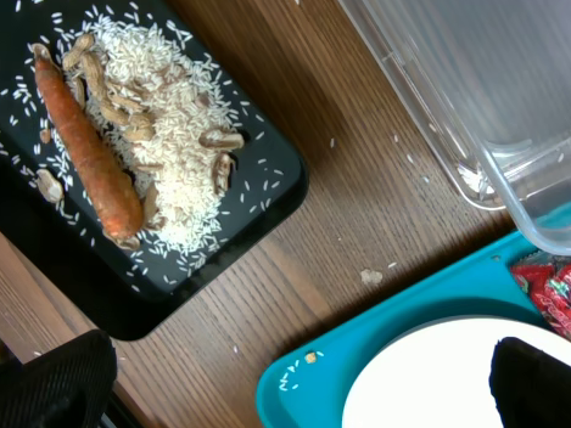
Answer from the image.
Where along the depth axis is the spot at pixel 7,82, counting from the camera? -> 11.1 inches
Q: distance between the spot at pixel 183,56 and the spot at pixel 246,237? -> 4.9 inches
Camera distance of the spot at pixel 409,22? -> 9.0 inches
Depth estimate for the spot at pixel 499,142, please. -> 9.3 inches
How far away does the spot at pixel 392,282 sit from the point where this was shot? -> 10.8 inches
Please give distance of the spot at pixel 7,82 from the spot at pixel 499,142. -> 13.0 inches
